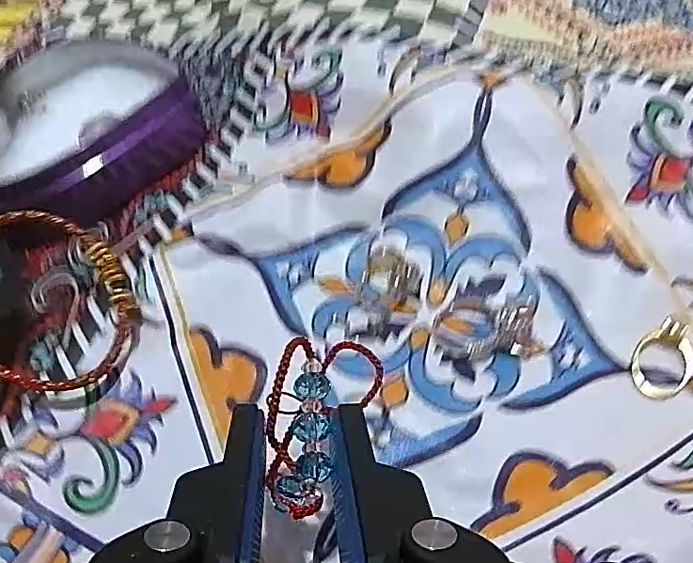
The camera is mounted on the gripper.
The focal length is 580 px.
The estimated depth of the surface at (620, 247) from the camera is 6.7 inches.
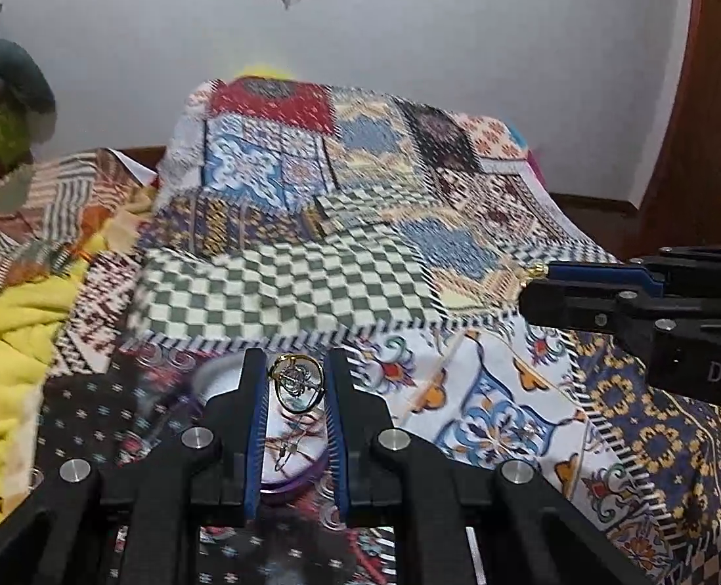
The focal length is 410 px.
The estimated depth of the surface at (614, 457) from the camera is 10.0 inches.
